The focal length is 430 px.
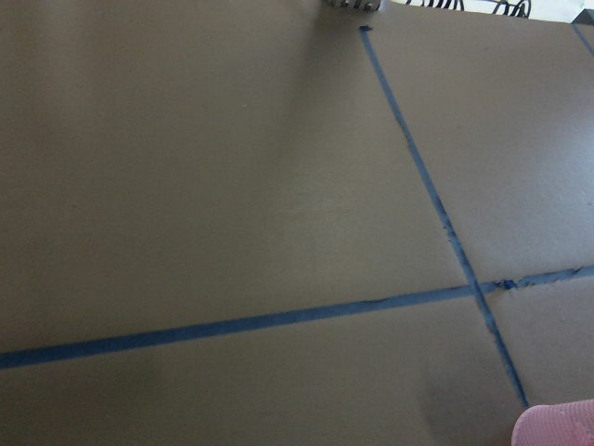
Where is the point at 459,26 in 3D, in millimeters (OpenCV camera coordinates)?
(225, -276, 598)

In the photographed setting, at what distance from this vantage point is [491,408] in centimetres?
34.0

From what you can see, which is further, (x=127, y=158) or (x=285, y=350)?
(x=127, y=158)

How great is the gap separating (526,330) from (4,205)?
440 mm

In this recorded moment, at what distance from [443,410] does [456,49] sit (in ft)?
1.488

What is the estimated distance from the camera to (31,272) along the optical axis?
30.0cm

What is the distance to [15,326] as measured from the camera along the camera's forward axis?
28.2 centimetres

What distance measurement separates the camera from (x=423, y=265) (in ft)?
1.279

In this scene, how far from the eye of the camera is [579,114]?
57.2 cm

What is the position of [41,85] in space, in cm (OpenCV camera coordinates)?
(-22.4, -12.3, 37.5)

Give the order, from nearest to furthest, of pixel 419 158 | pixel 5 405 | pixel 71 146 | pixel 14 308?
pixel 5 405, pixel 14 308, pixel 71 146, pixel 419 158

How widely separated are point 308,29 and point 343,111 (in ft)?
0.413

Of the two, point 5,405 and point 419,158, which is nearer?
point 5,405

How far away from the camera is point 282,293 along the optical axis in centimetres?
34.2

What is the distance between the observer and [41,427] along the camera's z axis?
0.259 m

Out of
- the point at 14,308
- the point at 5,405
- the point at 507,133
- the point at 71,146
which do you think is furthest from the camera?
the point at 507,133

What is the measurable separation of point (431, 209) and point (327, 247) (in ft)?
0.401

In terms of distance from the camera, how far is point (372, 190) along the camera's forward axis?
416 millimetres

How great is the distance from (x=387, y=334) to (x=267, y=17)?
0.378 meters

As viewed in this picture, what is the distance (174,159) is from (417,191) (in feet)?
0.766

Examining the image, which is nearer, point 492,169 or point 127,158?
point 127,158

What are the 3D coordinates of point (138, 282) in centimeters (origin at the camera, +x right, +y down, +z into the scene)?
(-11.6, 4.1, 31.7)

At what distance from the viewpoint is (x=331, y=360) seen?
326 millimetres
